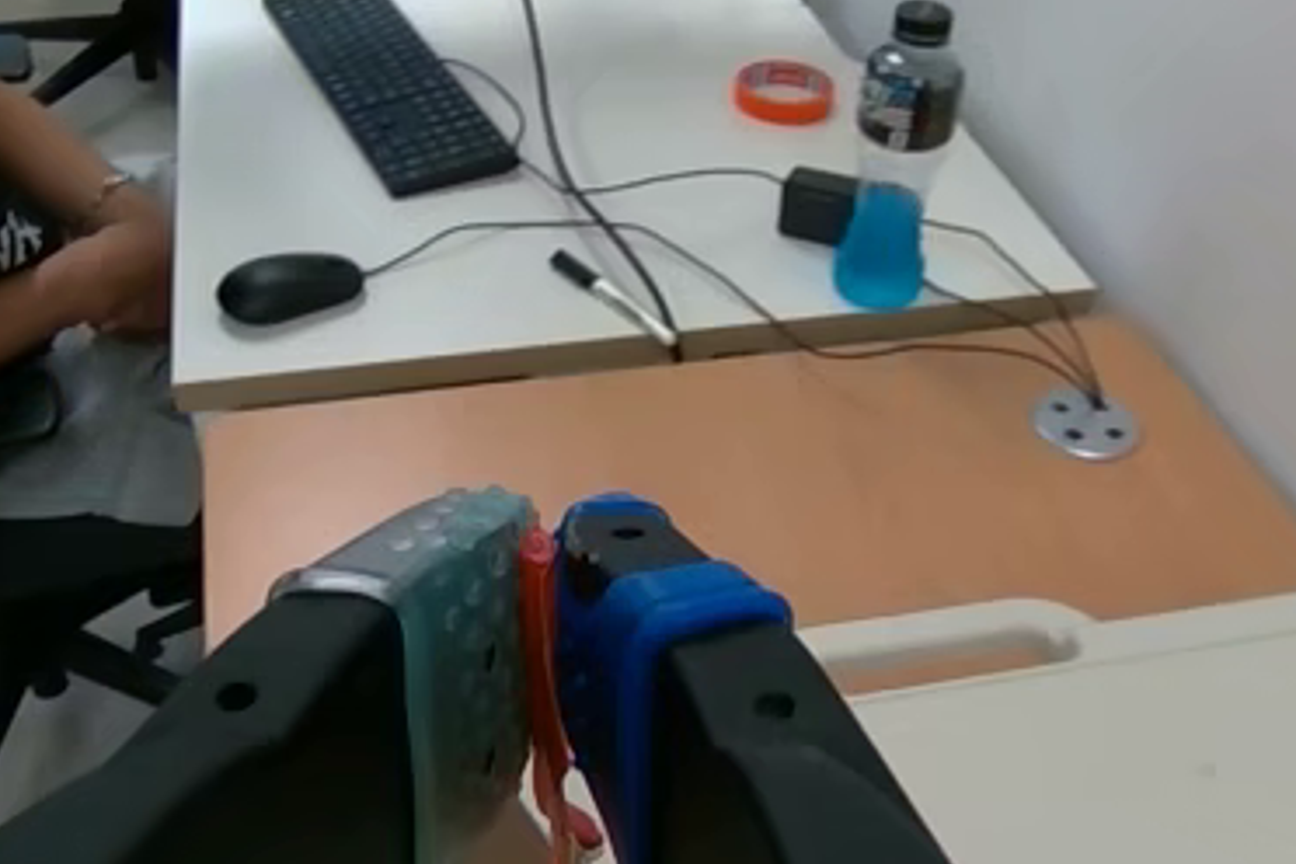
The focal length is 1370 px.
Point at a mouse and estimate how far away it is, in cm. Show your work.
Position in the image: (276, 287)
Edge pixels: (221, 290), (360, 290)
Apparent span = 360 - 221 = 139 px
Actual span ≈ 9.7 cm
Distance from the camera = focal length · actual span / apparent span = 1370 · 9.7 / 139 = 95.6 cm
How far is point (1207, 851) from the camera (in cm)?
45.0
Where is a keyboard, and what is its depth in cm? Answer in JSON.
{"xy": [405, 113], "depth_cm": 117.4}
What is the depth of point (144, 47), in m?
2.54
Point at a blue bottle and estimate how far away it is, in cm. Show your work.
Position in the image: (911, 95)
Edge pixels: (869, 308), (931, 0)
Apparent span = √((931 - 869)² + (308 - 0)²) = 314 px
Actual span ≈ 22.5 cm
Distance from the camera = focal length · actual span / apparent span = 1370 · 22.5 / 314 = 98.2 cm
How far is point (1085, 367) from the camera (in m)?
1.00
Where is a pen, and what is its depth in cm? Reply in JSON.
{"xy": [569, 263], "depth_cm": 103.5}
